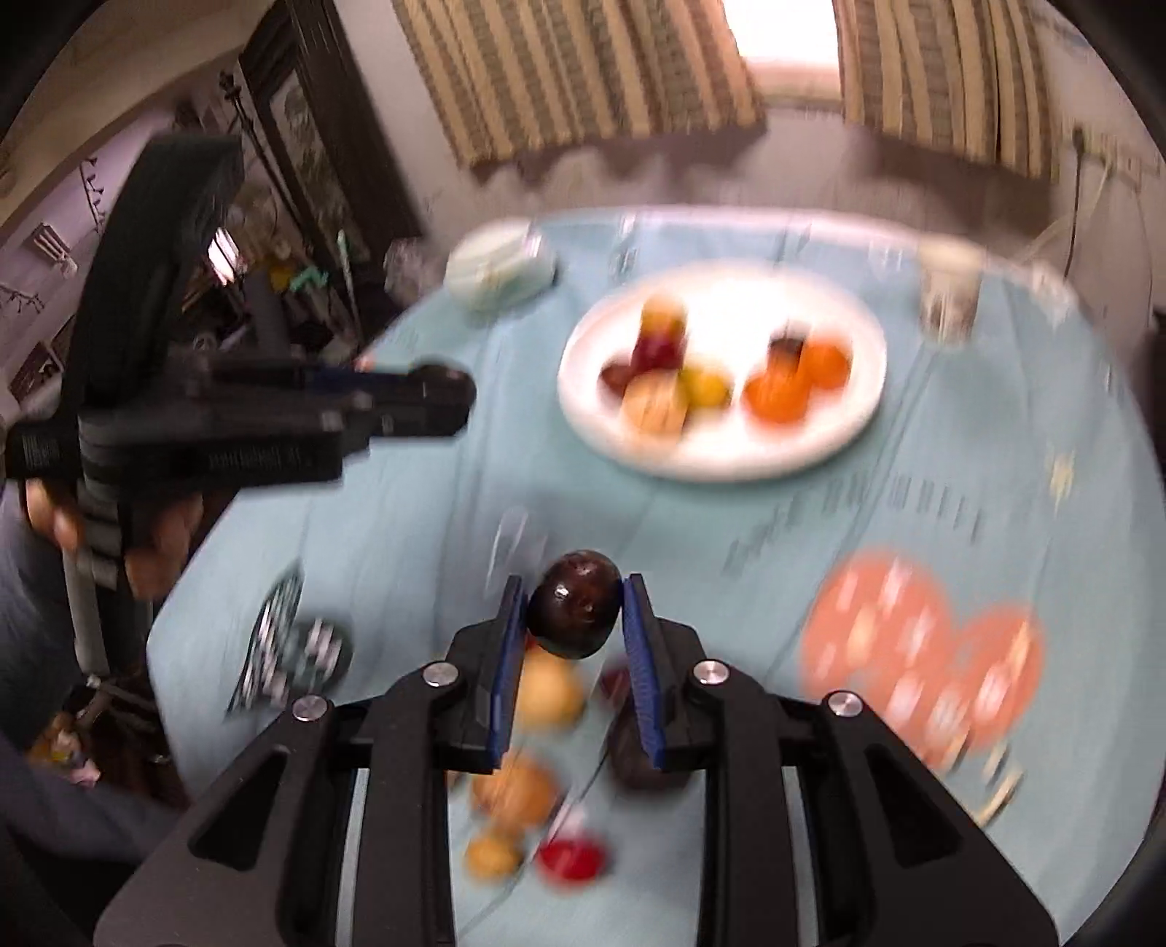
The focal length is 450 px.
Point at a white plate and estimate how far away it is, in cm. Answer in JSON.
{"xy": [738, 304], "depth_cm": 37.4}
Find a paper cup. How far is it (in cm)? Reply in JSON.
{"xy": [945, 330], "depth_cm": 27.2}
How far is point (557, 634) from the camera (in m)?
0.12
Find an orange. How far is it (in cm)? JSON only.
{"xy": [823, 360], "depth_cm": 26.6}
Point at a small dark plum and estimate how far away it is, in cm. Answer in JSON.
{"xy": [573, 610], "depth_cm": 11.5}
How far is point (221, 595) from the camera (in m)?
0.34
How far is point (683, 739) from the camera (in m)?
0.07
